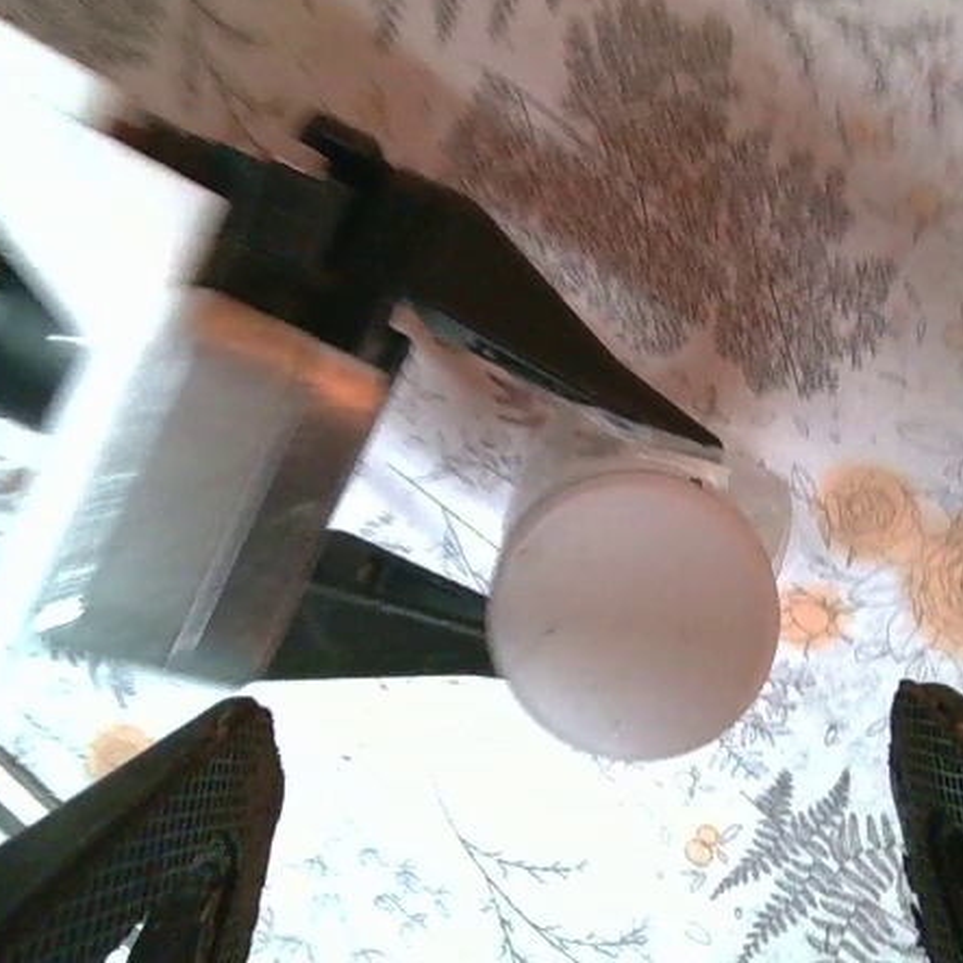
the white cap lateral position vs fingertips (cm; use signs: + is left)	-0.7
vertical aim offset for the white cap, gripper frame (cm; positive means up)	0.4
TCP approach distance the white cap (cm)	1.7
